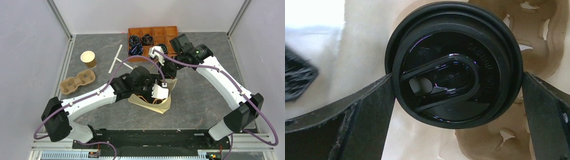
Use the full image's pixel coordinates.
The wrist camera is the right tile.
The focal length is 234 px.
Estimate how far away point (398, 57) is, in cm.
13.7
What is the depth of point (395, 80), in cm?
14.0
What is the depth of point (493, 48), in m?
0.132
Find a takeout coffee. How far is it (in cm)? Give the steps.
Pixel: (446, 50)
Opposite edges: (385, 65), (522, 65)
Apparent span = 522 − 385 = 137 px
Real span ≈ 8.5 cm
Distance from the camera = focal length × real span / apparent span = 234 × 8.5 / 137 = 14.5 cm
